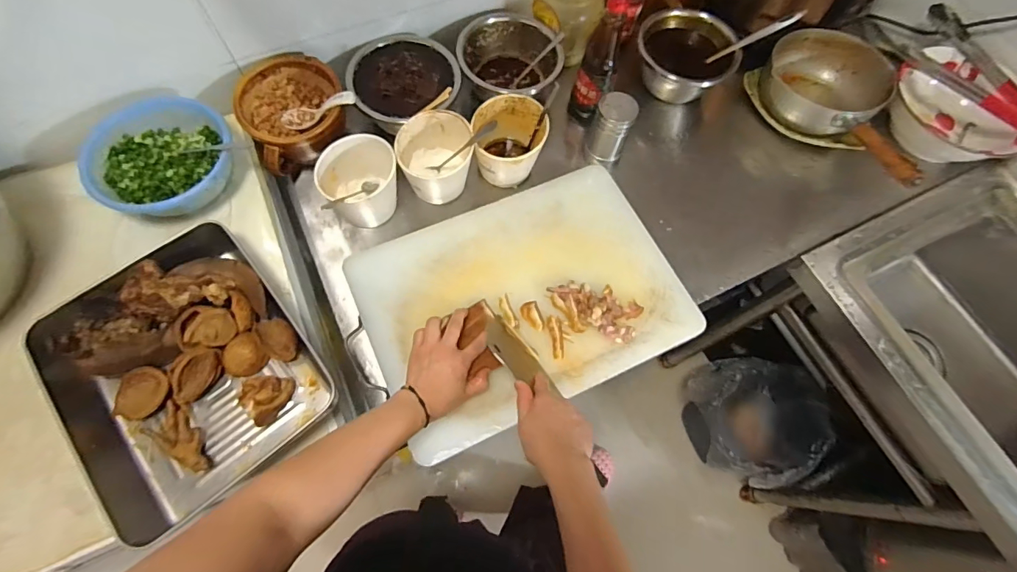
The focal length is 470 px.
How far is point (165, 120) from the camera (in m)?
0.626
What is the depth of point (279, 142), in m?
0.676
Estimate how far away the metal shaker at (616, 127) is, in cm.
75.5
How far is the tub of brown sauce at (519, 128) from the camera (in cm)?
74.9
